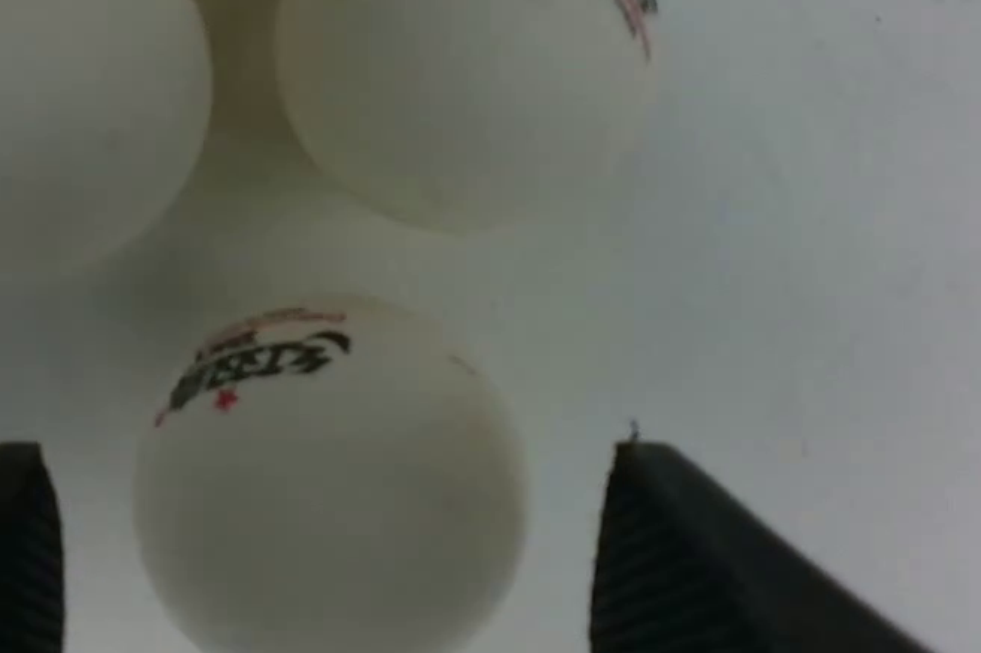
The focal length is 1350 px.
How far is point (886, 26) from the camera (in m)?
0.171
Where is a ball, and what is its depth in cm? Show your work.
Position in the image: (329, 484)
Edge pixels: (135, 496), (525, 496)
Span in pixels = 525 - 135 = 390 px
Real span ≈ 3.7 cm
Depth = focal length · real span / span in pixels = 1350 · 3.7 / 390 = 12.8 cm
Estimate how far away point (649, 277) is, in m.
0.164
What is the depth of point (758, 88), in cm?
16.8
